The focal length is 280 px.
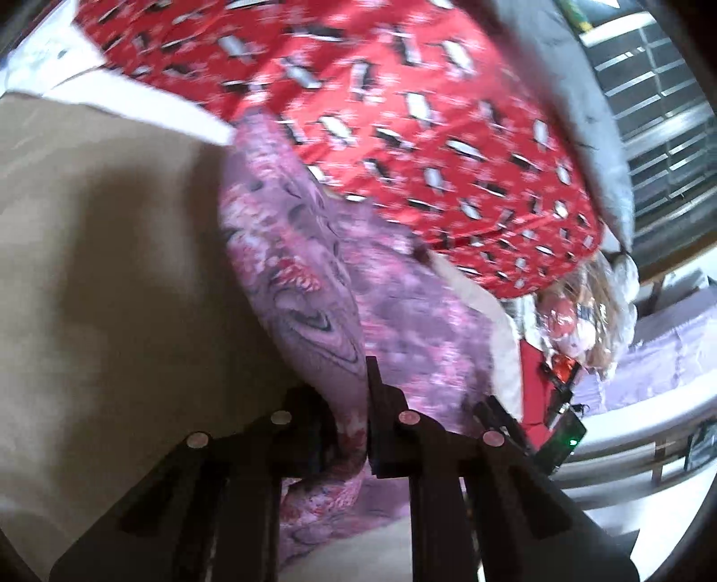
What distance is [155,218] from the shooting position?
5.52 inches

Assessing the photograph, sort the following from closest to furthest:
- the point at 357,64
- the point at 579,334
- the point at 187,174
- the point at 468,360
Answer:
the point at 187,174, the point at 357,64, the point at 468,360, the point at 579,334

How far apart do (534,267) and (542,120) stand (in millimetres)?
329

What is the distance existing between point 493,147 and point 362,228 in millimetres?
205

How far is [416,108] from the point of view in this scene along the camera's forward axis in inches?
9.65

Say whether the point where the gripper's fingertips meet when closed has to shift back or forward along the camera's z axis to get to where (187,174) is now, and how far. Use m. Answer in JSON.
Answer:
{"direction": "forward", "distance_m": 0.032}

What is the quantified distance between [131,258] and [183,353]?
64 millimetres

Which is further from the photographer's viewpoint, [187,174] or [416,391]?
[416,391]

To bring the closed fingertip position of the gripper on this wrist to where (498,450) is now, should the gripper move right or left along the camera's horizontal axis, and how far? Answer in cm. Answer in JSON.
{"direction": "right", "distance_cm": 4.3}

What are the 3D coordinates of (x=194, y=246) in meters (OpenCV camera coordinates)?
(-0.096, -0.030, 0.154)

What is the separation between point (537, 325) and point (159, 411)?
937 millimetres

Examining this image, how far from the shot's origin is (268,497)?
4.9 cm

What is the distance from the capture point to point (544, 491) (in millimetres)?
44

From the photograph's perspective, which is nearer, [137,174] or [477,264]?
[137,174]

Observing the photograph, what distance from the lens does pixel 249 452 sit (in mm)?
62

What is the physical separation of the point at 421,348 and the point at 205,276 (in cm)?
20.2

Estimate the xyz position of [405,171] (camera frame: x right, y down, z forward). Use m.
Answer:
(0.075, -0.157, 0.323)

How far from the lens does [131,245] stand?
12.7 centimetres

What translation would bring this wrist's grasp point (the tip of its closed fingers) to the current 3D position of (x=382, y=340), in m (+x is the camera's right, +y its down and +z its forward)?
(0.030, 0.004, 0.100)

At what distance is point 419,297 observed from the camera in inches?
10.89

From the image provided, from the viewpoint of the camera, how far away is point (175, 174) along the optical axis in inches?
6.15

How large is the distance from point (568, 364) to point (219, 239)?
1037mm

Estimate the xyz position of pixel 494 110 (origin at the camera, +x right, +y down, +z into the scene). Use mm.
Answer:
(166, -207, 228)

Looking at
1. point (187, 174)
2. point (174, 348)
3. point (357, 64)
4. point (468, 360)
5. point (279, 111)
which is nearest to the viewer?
point (174, 348)

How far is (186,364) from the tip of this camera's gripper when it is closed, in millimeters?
88

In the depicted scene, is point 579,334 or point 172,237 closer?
point 172,237

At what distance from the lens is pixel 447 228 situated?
408 millimetres
